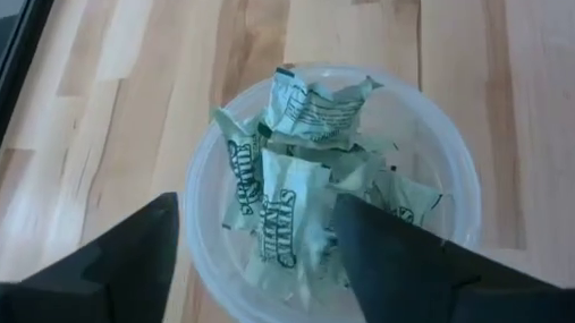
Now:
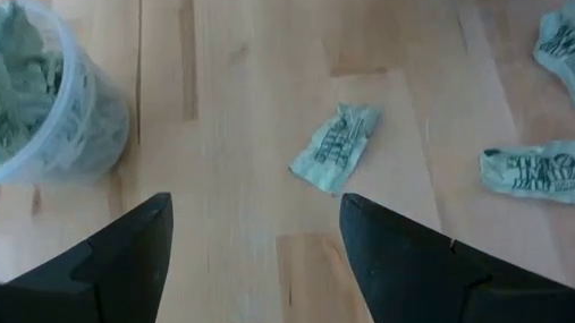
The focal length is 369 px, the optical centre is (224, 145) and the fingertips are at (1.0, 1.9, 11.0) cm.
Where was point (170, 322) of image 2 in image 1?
out of view
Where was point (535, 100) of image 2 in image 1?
out of view
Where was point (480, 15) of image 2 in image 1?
out of view
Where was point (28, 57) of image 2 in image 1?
[351, 145]
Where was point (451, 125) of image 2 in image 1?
out of view
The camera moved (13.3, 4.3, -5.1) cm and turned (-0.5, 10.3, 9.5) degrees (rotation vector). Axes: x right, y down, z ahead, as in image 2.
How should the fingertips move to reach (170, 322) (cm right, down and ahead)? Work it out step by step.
In image 1: out of view, so can't triangulate
Depth by eye ≈ 21.4 cm
Right of the camera = (x - centre x) · depth / focal length = (170 - 224) · 21.4 / 369 = -3.1 cm
Down from the camera = (y - centre y) · depth / focal length = (322 - 145) · 21.4 / 369 = 10.3 cm
From the fingertips = (right, down, depth) - fingertips = (-3.1, 10.3, 21.4) - (1.0, 1.9, 11.0) = (-4.1, 8.4, 10.4) cm
Would the fingertips close on that exact spot? no
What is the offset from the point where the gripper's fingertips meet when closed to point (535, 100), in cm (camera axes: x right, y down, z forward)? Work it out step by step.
In image 1: out of view, so can't triangulate
Depth by eye ≈ 19.2 cm
Right of the camera ≈ 16.5 cm
Down from the camera ≈ -2.4 cm
From the fingertips = (right, down, depth) - fingertips = (16.5, -2.4, 19.2) - (1.0, 1.9, 11.0) = (15.5, -4.3, 8.2) cm
Would the fingertips close on that exact spot? no
